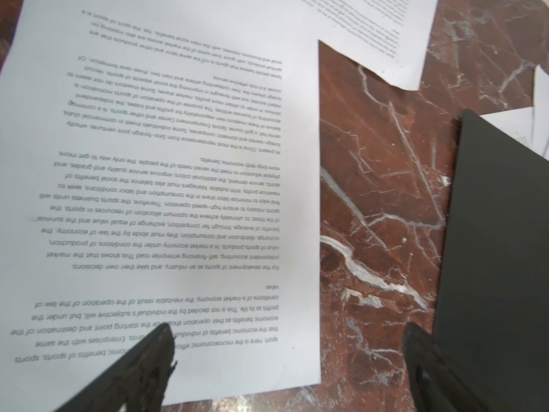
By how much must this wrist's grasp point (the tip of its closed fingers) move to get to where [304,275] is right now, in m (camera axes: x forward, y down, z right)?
(0.076, -0.003, 0.018)

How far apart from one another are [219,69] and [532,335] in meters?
0.364

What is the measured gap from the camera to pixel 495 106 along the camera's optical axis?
0.257 m

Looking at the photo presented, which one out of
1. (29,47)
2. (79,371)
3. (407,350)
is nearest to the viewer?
(407,350)

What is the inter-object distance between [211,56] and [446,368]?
21.9 cm

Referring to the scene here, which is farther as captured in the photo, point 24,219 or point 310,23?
point 310,23

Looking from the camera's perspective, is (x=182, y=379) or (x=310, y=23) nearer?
(x=182, y=379)

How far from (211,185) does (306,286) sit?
96 millimetres

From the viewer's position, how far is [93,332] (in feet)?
0.452

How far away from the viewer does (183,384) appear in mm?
142

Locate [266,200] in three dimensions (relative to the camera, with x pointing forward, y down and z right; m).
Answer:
(0.174, -0.004, -0.005)

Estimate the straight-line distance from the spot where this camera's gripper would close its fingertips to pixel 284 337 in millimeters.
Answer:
74

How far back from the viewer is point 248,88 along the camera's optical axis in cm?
18.7

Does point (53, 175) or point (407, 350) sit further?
point (53, 175)

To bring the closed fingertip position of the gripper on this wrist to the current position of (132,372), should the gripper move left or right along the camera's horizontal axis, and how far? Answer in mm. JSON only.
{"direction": "left", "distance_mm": 48}

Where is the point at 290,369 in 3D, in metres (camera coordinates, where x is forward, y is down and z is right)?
(0.157, 0.104, 0.011)

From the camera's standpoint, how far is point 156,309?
0.480 feet

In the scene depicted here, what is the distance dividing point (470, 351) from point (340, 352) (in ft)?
0.409

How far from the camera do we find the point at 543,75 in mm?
291

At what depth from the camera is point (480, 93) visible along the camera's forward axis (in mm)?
255

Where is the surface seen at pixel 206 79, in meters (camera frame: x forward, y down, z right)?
(0.180, -0.091, -0.052)

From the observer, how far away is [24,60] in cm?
15.5

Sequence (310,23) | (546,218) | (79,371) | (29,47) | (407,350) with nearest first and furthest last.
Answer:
(407,350)
(79,371)
(29,47)
(310,23)
(546,218)

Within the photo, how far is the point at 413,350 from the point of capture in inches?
3.24

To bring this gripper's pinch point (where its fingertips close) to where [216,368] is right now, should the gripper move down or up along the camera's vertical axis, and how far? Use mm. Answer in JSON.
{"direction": "down", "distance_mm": 45}

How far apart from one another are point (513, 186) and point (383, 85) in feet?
0.589

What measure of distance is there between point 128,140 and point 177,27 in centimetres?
9.4
